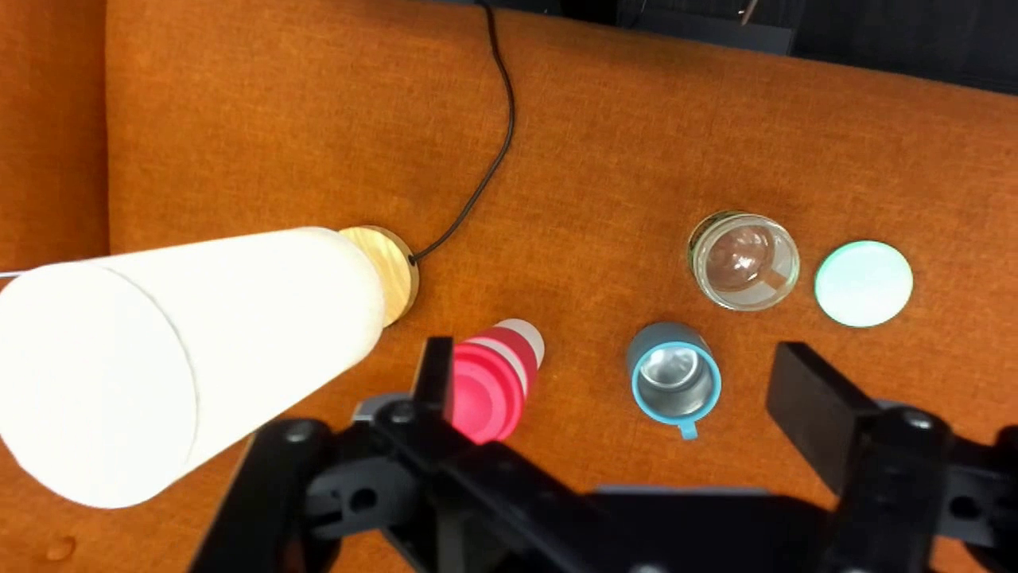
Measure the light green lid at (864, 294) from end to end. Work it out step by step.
Real size ≈ 8.7 cm
Opposite edges: (864, 240), (864, 327)
Apparent size = 327 - 240 = 87 px
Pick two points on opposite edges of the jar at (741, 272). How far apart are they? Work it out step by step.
Real size ≈ 8.8 cm
Opposite edges: (735, 311), (752, 213)
Apparent size = sqrt((752 - 735)^2 + (311 - 213)^2) = 99 px
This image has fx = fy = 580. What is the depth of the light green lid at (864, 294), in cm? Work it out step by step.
Depth = focal length * real size / apparent size = 580 * 8.7 / 87 = 58.0 cm
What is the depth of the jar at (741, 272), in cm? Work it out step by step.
Depth = focal length * real size / apparent size = 580 * 8.8 / 99 = 51.6 cm
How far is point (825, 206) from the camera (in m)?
0.581
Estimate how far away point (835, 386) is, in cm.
13.2
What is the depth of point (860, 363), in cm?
60.1
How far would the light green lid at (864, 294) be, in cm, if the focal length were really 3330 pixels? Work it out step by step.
Depth = focal length * real size / apparent size = 3330 * 8.7 / 87 = 333.0 cm
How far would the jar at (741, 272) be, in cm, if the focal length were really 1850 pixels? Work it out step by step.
Depth = focal length * real size / apparent size = 1850 * 8.8 / 99 = 164.4 cm
